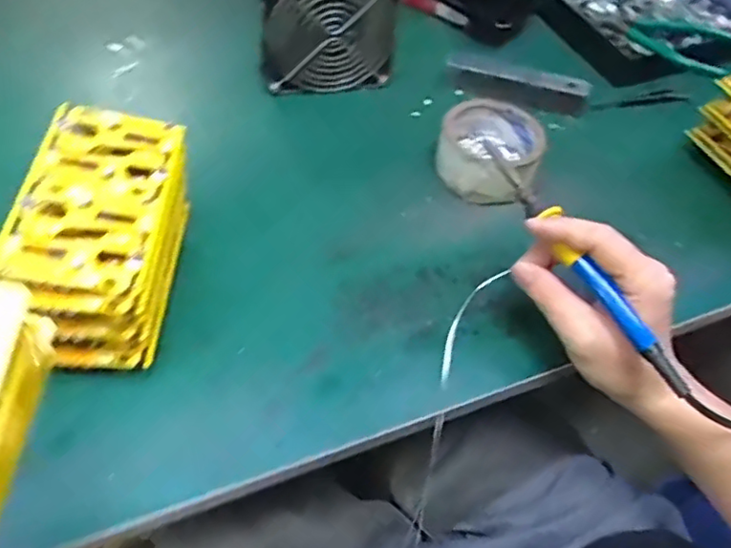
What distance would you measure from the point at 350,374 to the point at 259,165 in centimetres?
133.2

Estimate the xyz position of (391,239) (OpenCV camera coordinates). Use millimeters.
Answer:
(21, -28, 503)

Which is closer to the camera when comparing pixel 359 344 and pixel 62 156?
pixel 62 156

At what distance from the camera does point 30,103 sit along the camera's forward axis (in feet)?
5.01

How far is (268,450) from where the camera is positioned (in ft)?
1.30

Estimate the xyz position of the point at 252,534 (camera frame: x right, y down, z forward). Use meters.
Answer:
(-0.091, 0.210, 0.501)

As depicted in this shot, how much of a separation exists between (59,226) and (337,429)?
20.8 cm

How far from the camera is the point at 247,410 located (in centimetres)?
40.8

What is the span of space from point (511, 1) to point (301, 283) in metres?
0.46

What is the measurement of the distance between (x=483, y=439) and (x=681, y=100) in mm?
410

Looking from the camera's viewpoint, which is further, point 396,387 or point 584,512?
point 584,512

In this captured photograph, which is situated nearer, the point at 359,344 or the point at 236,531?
the point at 359,344

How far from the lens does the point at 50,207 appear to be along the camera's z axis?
364mm

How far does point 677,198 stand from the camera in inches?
22.37

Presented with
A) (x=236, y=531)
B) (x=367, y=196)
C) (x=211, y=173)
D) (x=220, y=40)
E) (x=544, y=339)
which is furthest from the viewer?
(x=211, y=173)

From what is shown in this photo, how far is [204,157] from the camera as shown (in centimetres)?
170.1

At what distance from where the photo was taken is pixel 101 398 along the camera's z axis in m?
0.39

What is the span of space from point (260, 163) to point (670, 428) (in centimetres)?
141.9

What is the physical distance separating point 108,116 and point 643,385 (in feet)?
1.27

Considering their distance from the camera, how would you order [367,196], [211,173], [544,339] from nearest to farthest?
[544,339] < [367,196] < [211,173]

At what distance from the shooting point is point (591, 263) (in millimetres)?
381

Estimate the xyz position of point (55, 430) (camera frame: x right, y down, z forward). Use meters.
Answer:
(-0.189, 0.096, 0.380)

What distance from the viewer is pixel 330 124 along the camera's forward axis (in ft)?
2.34
